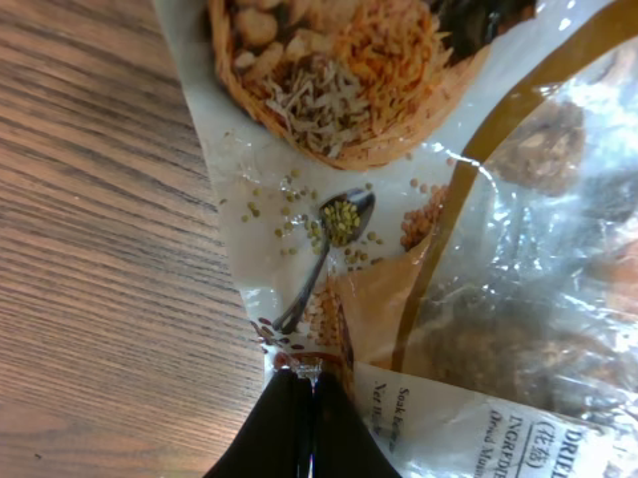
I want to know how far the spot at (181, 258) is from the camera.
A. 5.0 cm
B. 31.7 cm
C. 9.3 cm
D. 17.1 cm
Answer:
C. 9.3 cm
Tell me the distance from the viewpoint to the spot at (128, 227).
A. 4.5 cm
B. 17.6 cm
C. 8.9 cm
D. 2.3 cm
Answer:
C. 8.9 cm
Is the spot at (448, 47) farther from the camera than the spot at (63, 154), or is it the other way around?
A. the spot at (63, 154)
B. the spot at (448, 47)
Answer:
A. the spot at (63, 154)
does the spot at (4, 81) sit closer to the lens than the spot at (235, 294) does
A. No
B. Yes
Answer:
B. Yes
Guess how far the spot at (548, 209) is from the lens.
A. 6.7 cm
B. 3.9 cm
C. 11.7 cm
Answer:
A. 6.7 cm
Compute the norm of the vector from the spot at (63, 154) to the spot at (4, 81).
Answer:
1.5 cm
